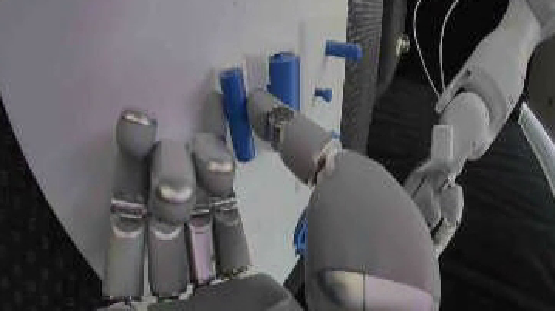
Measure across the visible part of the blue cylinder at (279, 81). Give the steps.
Physical span ≈ 2.3 cm
Edge pixels: (269, 81), (299, 81)
Span in the image = 299 - 269 = 30 px
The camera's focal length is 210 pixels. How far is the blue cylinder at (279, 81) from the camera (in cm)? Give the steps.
Distance = focal length * physical span / span in the image = 210 * 2.3 / 30 = 16.1 cm
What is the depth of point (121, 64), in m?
0.090
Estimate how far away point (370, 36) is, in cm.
44.0
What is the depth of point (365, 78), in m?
0.471
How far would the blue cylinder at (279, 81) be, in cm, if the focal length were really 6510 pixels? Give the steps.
Distance = focal length * physical span / span in the image = 6510 * 2.3 / 30 = 499.1 cm
